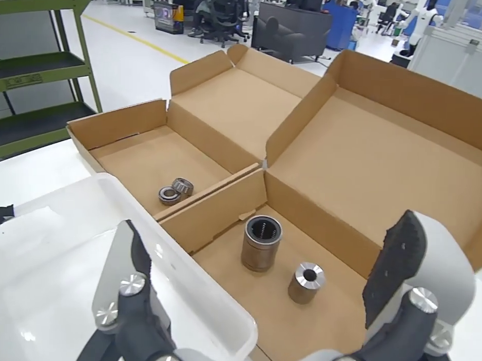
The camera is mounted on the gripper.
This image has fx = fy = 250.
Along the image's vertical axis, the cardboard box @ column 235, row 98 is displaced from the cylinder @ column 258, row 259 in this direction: up.
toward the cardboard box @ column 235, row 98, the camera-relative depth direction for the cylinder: farther
